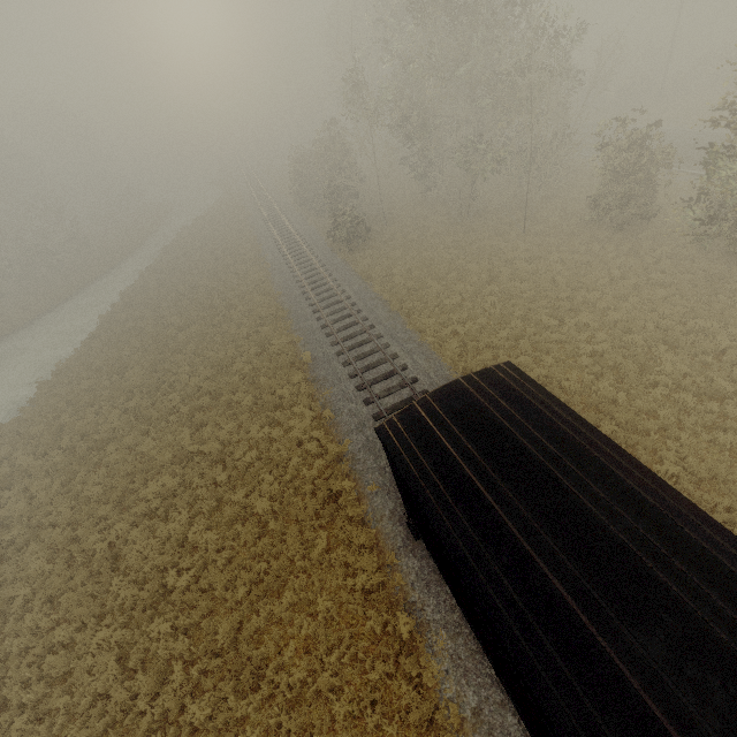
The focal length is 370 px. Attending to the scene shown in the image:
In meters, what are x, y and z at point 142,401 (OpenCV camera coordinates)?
(-12.43, 1.80, 20.23)

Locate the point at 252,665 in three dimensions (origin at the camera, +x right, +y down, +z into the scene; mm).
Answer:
(-3141, 8047, 10000)

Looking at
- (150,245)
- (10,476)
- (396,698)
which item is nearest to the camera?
(396,698)

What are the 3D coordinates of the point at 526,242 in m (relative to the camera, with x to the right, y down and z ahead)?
(10.14, -8.08, 23.61)

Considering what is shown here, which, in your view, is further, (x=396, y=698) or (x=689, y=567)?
(x=396, y=698)

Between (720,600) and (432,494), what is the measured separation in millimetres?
3713

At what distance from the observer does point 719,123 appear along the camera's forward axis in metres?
13.3

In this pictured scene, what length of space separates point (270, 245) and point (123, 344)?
14.7 metres

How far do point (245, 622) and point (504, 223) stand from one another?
26.0 meters

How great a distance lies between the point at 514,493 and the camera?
589 cm

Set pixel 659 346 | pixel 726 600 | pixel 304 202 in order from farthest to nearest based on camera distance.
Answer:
pixel 304 202, pixel 659 346, pixel 726 600

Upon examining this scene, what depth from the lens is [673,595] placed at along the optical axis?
4473 millimetres

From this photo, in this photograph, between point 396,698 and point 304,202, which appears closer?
point 396,698

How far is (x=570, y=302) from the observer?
59.4 feet

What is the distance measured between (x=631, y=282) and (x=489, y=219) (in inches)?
473

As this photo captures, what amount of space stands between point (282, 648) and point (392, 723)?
132 inches

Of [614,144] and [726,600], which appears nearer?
[726,600]

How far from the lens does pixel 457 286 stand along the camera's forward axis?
811 inches

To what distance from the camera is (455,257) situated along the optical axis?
74.7 feet
